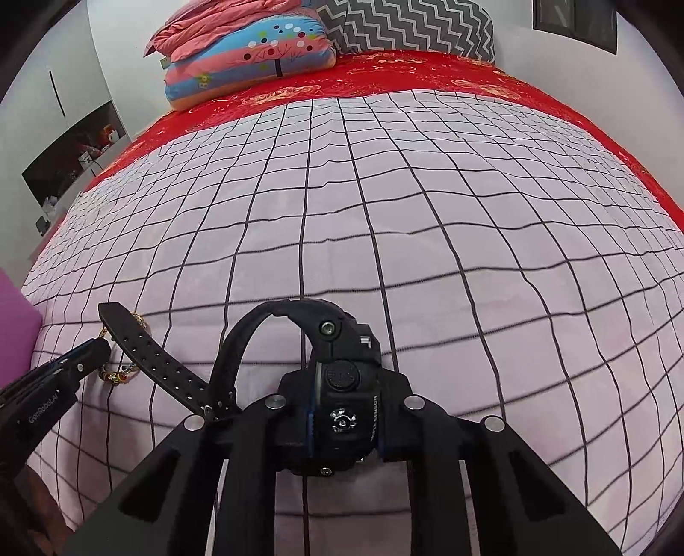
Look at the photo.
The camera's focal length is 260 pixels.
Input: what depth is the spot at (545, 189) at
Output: around 19.0 centimetres
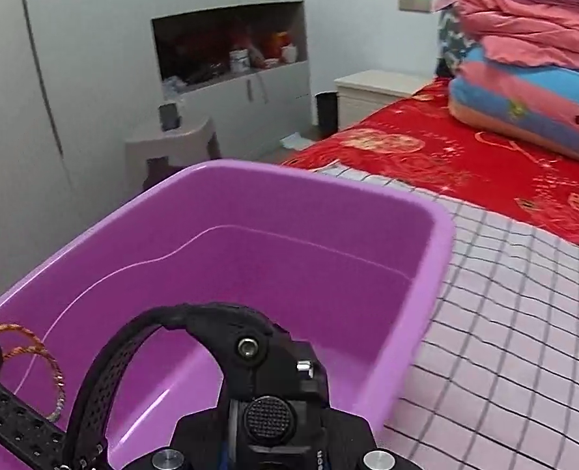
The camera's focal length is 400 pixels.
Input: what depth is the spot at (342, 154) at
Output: around 86.3 centimetres
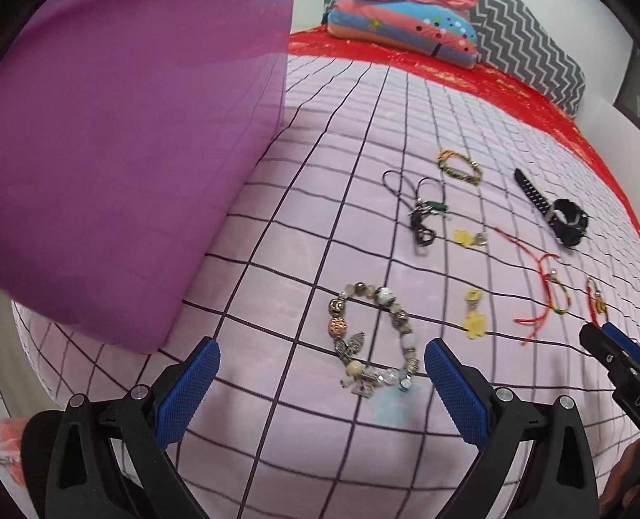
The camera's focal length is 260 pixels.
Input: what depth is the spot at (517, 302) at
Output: around 17.1 centimetres
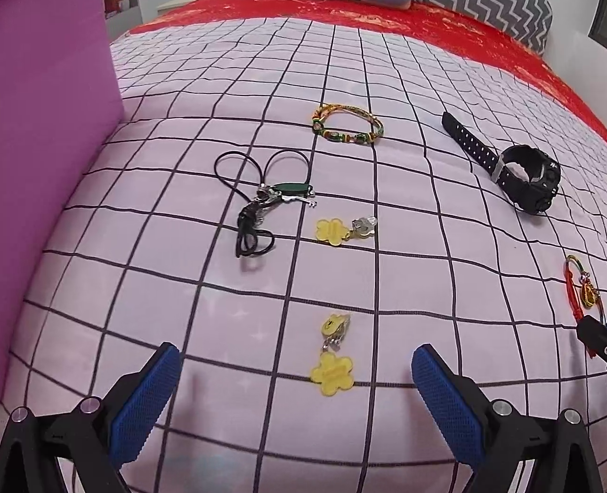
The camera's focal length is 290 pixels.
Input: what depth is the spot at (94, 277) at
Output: around 14.0 centimetres
